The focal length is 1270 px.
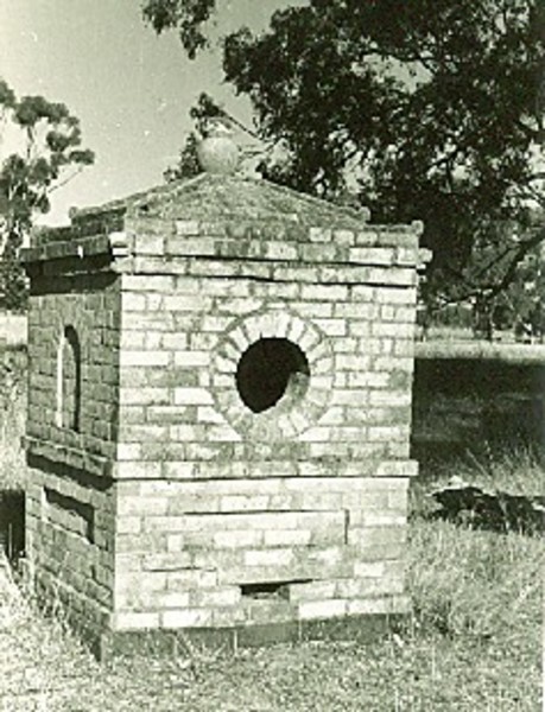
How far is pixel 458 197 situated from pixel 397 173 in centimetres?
87

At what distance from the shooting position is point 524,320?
2100 inches

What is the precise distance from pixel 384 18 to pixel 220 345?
29.6 feet

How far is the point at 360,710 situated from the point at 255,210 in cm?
295

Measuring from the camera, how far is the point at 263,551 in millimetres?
7352

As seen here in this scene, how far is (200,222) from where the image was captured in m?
7.06

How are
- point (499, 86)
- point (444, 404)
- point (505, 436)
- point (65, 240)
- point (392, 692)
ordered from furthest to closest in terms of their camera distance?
1. point (444, 404)
2. point (505, 436)
3. point (499, 86)
4. point (65, 240)
5. point (392, 692)

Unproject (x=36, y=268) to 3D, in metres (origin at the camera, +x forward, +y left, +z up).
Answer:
(8.44, 1.57, 0.58)

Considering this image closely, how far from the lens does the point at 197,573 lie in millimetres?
7242

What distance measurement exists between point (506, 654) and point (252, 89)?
10155 millimetres

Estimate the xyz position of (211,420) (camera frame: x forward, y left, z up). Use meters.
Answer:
(7.16, 0.34, -0.37)

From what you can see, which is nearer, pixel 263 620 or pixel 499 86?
pixel 263 620

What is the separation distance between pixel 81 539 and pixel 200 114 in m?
10.5

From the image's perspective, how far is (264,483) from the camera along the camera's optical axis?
730 centimetres

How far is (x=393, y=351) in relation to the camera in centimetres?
758

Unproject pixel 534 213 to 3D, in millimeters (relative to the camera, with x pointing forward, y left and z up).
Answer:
(16812, -3478, 1897)

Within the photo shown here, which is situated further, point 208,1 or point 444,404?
point 444,404

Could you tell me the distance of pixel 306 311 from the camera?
24.1 feet

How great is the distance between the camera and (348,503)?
24.7 feet

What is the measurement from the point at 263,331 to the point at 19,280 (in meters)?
23.9

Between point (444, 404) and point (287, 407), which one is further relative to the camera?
point (444, 404)

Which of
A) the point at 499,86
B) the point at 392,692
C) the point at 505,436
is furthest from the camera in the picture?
the point at 505,436

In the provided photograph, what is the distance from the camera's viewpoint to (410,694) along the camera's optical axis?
22.1ft
